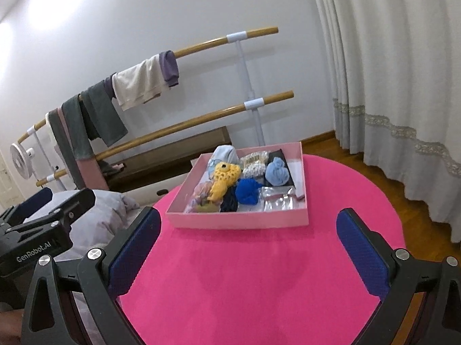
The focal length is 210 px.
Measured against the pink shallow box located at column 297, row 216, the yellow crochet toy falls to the left in the image.
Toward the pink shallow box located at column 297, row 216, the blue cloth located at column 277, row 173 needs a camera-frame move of 0.03 meters to the right, 0.07 meters down and 0.08 meters back.
